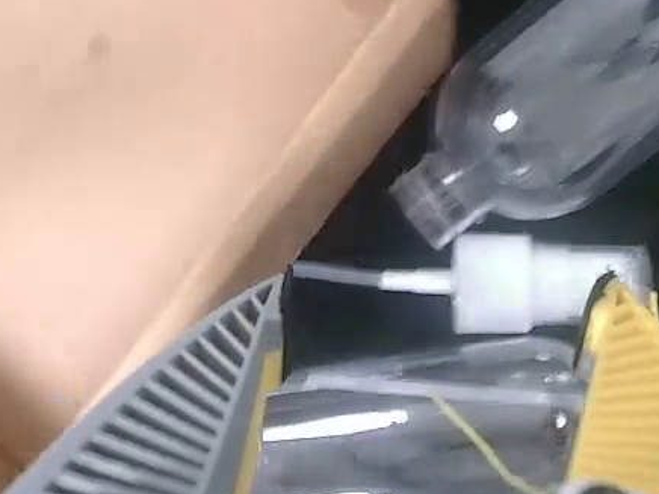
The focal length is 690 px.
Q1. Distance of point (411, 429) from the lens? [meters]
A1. Around 0.173 m.

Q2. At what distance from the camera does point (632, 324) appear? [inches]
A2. 4.4 in from the camera.

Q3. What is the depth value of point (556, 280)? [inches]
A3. 6.3 in or so.

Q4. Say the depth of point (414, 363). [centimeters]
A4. The depth is 17.5 cm.

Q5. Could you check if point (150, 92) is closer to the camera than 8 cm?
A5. no

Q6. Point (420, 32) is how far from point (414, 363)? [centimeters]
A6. The distance is about 8.2 cm.

